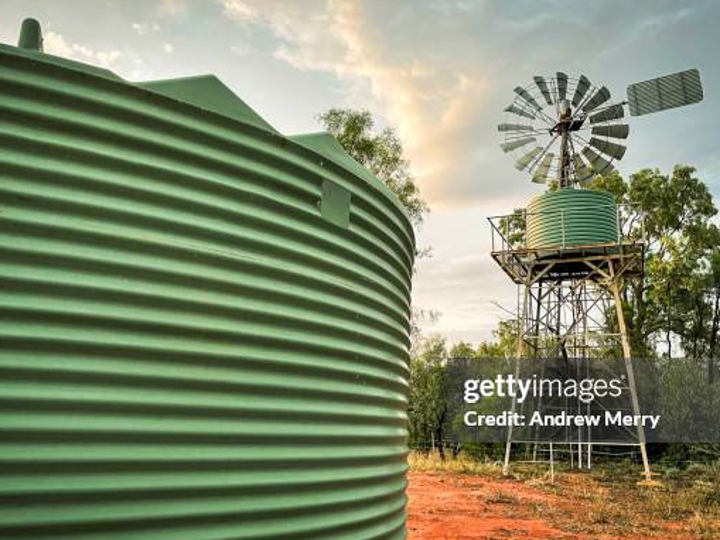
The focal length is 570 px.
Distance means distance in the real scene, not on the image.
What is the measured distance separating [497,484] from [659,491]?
4272 millimetres

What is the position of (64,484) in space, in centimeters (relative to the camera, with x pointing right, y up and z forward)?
(-82, -59, 156)

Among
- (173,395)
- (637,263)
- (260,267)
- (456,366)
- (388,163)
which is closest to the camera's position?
(173,395)

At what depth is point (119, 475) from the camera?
1630 mm

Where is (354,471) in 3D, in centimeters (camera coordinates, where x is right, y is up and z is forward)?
(-2, -86, 239)

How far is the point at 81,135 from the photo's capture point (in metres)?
1.76

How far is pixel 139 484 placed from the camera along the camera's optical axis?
5.43ft

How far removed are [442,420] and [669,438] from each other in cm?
975

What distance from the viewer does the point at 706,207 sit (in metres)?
24.7

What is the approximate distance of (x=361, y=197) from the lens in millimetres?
2672

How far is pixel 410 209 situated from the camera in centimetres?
2189

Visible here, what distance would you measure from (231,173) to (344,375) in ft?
3.13

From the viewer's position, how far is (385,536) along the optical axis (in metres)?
2.66

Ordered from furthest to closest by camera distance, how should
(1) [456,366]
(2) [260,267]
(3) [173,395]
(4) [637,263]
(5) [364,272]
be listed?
(1) [456,366] > (4) [637,263] > (5) [364,272] > (2) [260,267] > (3) [173,395]

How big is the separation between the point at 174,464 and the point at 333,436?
2.30 feet

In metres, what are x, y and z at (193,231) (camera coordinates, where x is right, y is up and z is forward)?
(-0.56, 0.13, 1.92)

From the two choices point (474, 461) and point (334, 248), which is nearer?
point (334, 248)

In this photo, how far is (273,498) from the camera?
1.99m

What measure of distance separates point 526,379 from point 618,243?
6092 millimetres

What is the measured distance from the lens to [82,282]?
66.0 inches

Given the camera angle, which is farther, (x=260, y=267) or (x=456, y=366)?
(x=456, y=366)

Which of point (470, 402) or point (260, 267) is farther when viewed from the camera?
point (470, 402)

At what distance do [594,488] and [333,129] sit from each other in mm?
15487
